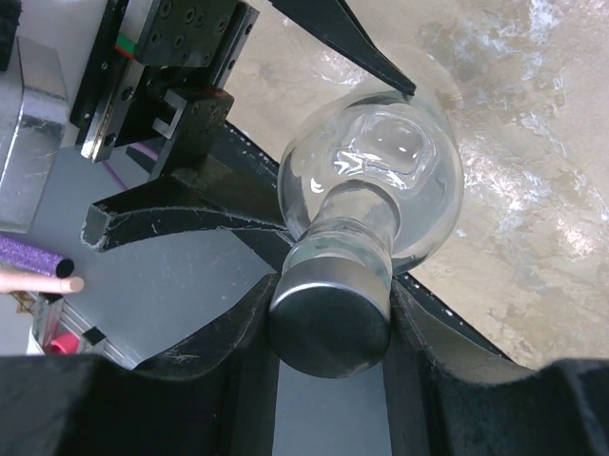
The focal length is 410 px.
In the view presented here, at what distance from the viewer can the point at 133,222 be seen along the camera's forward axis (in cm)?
18.1

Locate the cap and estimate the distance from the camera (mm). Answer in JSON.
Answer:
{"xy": [328, 325], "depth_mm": 110}

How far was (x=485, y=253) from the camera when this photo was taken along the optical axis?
0.37 meters

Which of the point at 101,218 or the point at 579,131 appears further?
the point at 579,131

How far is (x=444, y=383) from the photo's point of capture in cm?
6.1

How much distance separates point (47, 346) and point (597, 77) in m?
0.96

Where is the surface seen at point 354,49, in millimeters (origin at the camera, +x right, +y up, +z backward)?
(22, 77, -178)

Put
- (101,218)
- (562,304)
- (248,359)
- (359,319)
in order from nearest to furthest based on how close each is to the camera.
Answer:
1. (248,359)
2. (359,319)
3. (101,218)
4. (562,304)

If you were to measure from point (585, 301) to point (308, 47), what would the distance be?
337 mm

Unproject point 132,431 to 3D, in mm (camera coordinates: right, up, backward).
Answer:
(-18, -21, -43)

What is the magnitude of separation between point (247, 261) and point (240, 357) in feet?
1.43

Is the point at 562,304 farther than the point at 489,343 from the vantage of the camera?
No

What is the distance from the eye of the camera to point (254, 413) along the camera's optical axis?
94mm

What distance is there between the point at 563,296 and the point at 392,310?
1.056 feet

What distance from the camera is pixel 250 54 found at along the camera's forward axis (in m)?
0.41

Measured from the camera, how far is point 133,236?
186 mm

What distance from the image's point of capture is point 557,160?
314 mm

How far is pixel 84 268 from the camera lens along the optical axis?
27.56 inches
